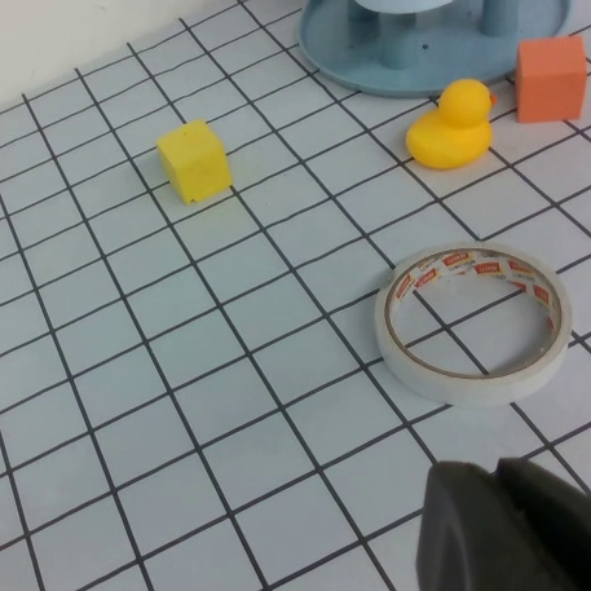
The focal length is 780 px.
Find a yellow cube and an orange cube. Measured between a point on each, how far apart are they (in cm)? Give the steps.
Yellow cube: at (193, 159), depth ≈ 48.7 cm
Orange cube: at (551, 78), depth ≈ 46.4 cm
Gap in the image plane ≈ 21.3 cm
Depth gap = 48.7 - 46.4 = 2.3 cm
Total distance = √(gap in the image plane² + depth gap²) = √(21.3² + 2.3²) = 21.4 cm
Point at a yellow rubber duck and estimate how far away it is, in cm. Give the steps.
Location: (449, 124)
Opposite edges: (435, 109), (481, 154)
Apparent span = √((481 - 435)² + (154 - 109)²) = 64 px
Real span ≈ 3.8 cm
Distance = focal length × real span / apparent span = 780 × 3.8 / 64 = 46.3 cm
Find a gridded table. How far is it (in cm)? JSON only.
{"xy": [26, 389], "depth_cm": 45.1}
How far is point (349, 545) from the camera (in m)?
0.353
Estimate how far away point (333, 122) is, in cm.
53.2
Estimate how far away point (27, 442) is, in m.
0.428
